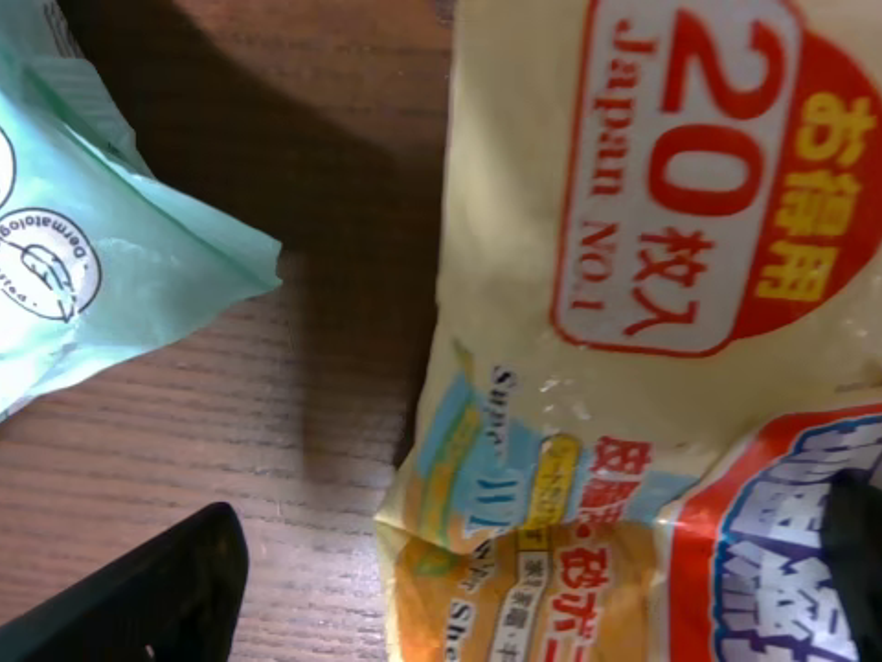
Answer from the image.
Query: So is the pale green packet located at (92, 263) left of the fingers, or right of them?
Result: left
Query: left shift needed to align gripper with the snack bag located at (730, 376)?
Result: no
